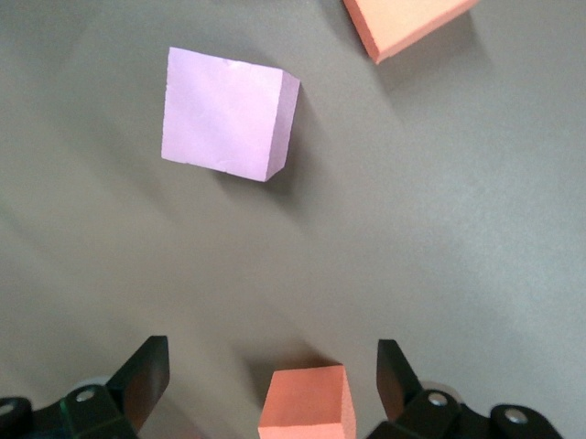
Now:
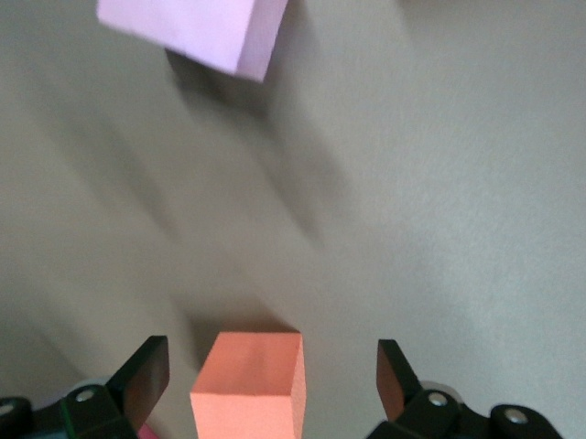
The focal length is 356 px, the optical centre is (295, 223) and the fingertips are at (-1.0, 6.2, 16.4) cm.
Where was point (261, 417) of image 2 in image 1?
out of view
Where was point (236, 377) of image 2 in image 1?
[293, 410]
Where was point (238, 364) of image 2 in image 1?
[293, 398]
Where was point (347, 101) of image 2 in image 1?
[354, 171]
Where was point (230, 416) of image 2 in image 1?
out of view
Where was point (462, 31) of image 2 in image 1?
[440, 106]
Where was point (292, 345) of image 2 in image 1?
[337, 376]
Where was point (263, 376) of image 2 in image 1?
[316, 407]
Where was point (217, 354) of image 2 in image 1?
[275, 391]
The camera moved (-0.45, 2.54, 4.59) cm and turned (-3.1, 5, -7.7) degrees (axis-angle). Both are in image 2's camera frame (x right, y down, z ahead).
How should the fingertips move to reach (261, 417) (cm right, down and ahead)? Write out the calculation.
Match in image 1: out of view, so can't triangulate
Estimated depth ≈ 20.7 cm
Right of the camera = (x - centre x) × depth / focal length = (261 - 295) × 20.7 / 356 = -2.0 cm
Down from the camera = (y - centre y) × depth / focal length = (417 - 223) × 20.7 / 356 = 11.3 cm
Offset = (right, down, depth) - fingertips = (-2.0, 11.3, 20.7) - (-1.0, 6.2, 16.4) = (-1.0, 5.1, 4.3) cm
Between the fingers? no
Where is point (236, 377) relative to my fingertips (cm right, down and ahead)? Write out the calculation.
Match in image 1: (293, 410)
Lens distortion: small
With the camera's turn undone = (293, 410) rotated by (3.1, -5, 7.7) degrees = (239, 383)
Shift in y = 383 - 377 = 6 px, too small to triangulate
Estimated depth ≈ 21.7 cm
Right of the camera = (x - centre x) × depth / focal length = (236 - 295) × 21.7 / 356 = -3.6 cm
Down from the camera = (y - centre y) × depth / focal length = (377 - 223) × 21.7 / 356 = 9.4 cm
Offset = (right, down, depth) - fingertips = (-3.6, 9.4, 21.7) - (-1.0, 6.2, 16.4) = (-2.6, 3.2, 5.3) cm
Between the fingers? no
